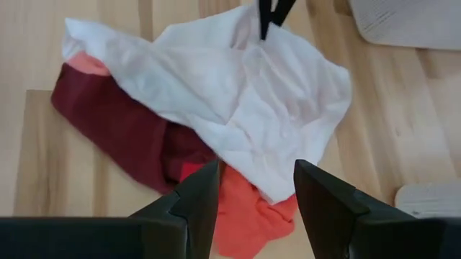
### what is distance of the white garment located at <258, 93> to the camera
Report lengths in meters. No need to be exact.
About 0.20 meters

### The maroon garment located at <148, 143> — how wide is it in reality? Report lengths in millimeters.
About 42 millimeters

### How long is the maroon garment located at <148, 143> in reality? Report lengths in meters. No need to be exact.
About 0.11 meters

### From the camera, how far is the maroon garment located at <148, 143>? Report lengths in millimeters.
About 162 millimeters

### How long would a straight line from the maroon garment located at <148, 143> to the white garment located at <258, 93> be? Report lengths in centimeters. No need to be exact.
About 10 centimeters

